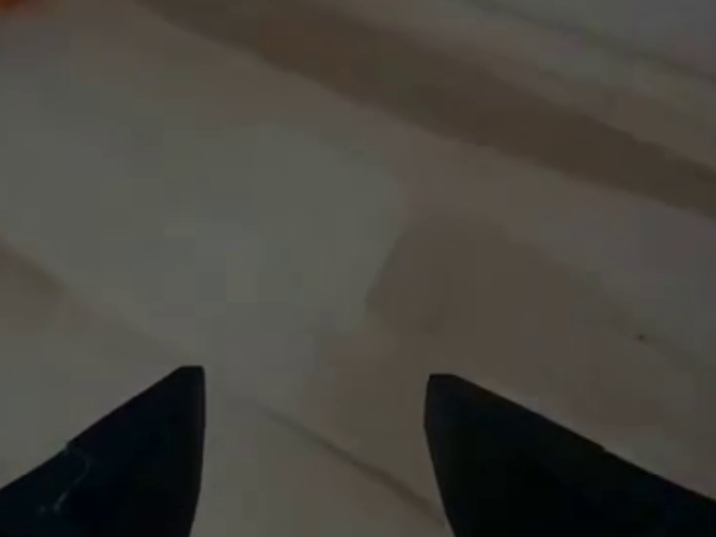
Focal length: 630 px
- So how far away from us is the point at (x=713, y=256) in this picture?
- Around 8.7 inches.
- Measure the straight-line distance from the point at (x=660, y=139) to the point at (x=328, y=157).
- Around 4.3 inches.
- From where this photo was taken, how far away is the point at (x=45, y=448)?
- Around 8.9 inches.
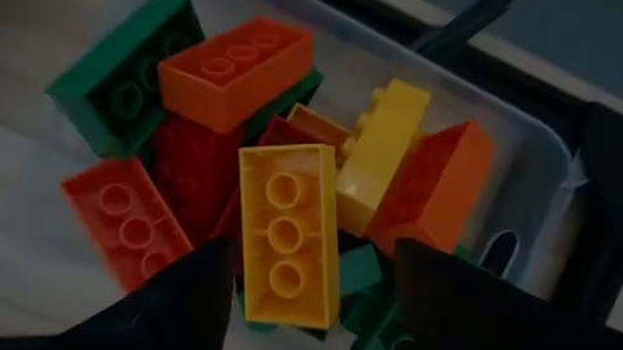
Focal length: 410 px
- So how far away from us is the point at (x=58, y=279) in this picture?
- Around 8.8 inches.
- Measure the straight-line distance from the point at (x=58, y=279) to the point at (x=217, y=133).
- Around 5.9 inches.
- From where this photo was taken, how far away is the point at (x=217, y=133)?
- Around 6.1 inches.
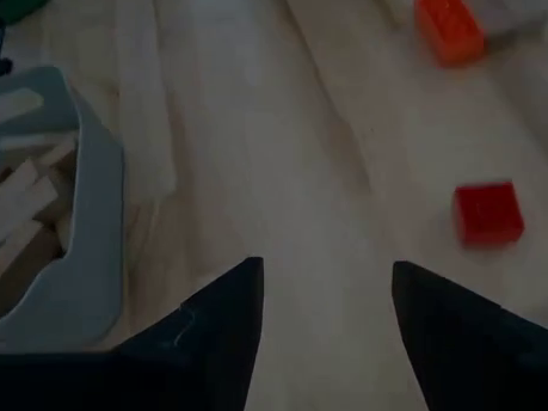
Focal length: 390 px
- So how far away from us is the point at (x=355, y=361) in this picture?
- Around 8.5 inches.
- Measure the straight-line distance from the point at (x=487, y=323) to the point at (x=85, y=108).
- Around 12.0 inches.
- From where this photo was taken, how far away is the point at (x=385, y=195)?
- Around 10.2 inches.
